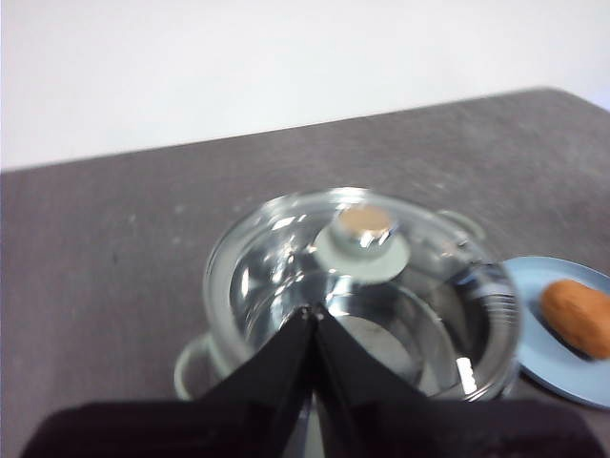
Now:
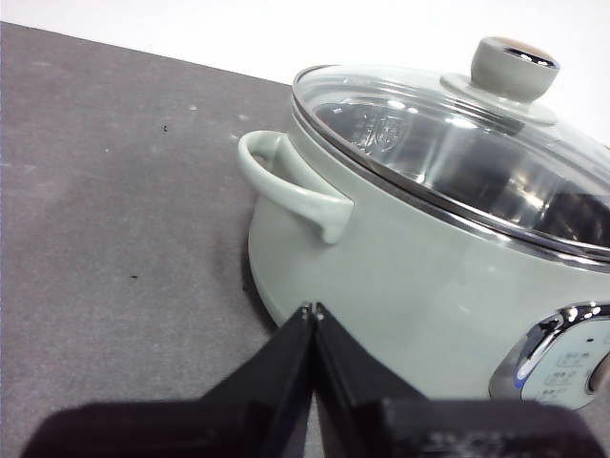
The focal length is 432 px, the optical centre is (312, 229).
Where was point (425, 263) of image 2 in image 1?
hidden
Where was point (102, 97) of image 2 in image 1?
[50, 244]
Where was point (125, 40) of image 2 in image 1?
[47, 155]
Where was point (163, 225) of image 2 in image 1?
[142, 377]
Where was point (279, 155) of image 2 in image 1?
[209, 357]
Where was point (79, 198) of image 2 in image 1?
[68, 378]
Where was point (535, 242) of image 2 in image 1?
hidden
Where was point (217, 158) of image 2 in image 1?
[168, 276]
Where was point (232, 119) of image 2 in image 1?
[170, 217]
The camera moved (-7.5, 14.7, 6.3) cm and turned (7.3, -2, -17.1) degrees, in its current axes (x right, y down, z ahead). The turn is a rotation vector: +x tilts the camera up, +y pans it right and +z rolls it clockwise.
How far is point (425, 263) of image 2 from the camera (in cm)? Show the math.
Same point in image 1: hidden, so can't triangulate
Estimated depth ≈ 19.6 cm
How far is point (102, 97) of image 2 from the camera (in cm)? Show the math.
Same point in image 1: (50, 244)
Lens distortion: small
Corrected for the turn = (50, 244) rotated by (-7.3, 2, 17.1) degrees = (69, 223)
Disparity in y = 223 − 97 = 126 px
Pixels from centre = 223 − 229 = -6 px
Depth = (focal length × move down − pixels from centre × move ahead) ÷ disparity = (432 × 14.7 − (-6) × 6.3) ÷ 126 = (6350.4 − (-37.8)) ÷ 126 = 6388.2 ÷ 126 = 50.7 cm
